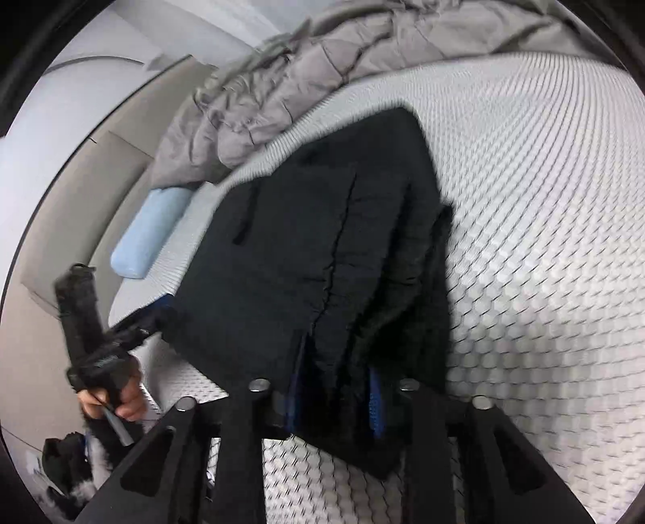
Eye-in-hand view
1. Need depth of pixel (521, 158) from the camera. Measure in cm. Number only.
14.7
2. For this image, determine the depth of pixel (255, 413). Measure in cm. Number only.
6.4
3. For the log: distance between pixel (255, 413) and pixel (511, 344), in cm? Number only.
13.5
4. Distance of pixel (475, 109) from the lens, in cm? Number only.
20.4
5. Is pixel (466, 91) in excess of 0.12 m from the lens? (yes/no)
yes
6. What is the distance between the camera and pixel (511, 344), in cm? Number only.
11.0
